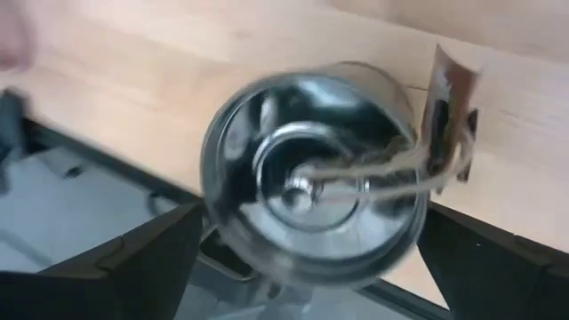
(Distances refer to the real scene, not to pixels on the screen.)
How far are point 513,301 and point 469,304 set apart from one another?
1.5 centimetres

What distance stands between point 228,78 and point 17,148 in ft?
0.829

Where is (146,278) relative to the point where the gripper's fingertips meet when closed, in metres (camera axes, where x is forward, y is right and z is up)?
(-0.039, -0.044, -0.010)

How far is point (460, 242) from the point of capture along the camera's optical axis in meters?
0.079

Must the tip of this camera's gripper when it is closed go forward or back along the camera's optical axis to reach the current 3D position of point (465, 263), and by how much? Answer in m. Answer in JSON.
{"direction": "back", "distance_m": 0.031}

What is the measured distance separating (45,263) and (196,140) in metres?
2.556

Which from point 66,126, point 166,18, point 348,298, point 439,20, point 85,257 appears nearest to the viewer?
point 85,257

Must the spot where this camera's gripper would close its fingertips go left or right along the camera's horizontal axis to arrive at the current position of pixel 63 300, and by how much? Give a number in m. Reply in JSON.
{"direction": "left", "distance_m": 0.047}

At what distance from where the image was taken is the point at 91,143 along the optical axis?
255 millimetres

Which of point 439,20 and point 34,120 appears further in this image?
point 34,120

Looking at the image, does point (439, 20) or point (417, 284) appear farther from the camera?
point (417, 284)

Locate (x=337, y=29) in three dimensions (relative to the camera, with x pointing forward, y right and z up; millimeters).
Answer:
(154, 30, 71)

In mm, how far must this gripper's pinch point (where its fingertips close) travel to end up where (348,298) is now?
136

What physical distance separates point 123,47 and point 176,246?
0.602ft

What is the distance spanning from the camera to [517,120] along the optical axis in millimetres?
139

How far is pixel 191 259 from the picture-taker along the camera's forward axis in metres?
0.095

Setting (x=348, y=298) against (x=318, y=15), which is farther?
(x=348, y=298)

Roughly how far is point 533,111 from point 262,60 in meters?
0.142

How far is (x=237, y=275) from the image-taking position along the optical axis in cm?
17.0

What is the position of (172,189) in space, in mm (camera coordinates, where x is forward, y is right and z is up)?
(236, -90, -23)

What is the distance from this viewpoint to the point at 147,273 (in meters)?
0.070

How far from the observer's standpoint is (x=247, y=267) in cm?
17.6

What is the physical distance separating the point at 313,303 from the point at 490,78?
189 mm

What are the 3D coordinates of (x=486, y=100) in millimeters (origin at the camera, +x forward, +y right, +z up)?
(141, 101, 30)

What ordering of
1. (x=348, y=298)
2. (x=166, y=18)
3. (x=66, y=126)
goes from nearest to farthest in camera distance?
(x=166, y=18)
(x=348, y=298)
(x=66, y=126)

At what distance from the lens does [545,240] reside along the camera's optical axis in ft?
0.500

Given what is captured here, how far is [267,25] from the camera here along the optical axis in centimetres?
16.6
